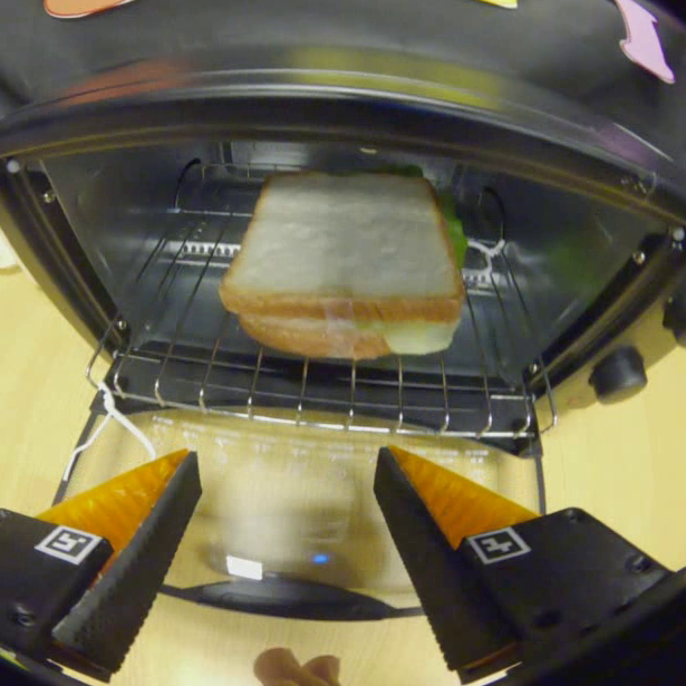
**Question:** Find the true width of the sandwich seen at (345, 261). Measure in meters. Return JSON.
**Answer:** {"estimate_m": 0.097}

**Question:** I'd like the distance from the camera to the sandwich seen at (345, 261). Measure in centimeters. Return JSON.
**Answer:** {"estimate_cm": 14.3}

